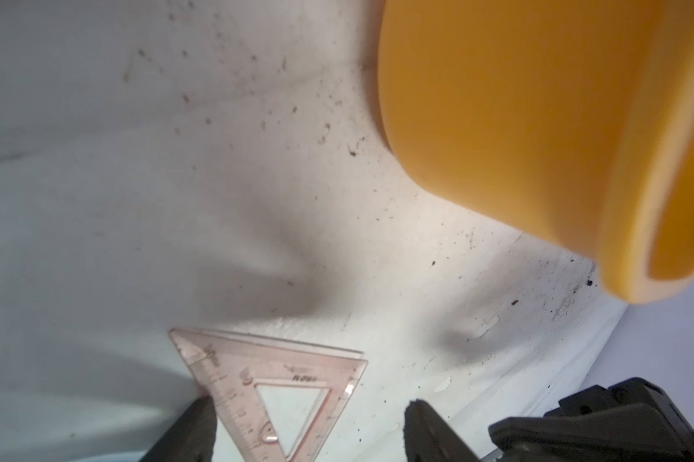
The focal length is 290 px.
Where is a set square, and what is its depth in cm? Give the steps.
Pixel: (288, 362)
Edge pixels: (223, 423), (348, 349)
Apparent size = √((348 - 223)² + (423 - 349)²) = 145 px
Physical size ≈ 5.5 cm
Distance from the camera = focal length × physical size / apparent size = 290 × 5.5 / 145 = 11.0 cm
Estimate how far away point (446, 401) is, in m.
0.211
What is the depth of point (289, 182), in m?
0.082
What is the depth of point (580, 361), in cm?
48.2
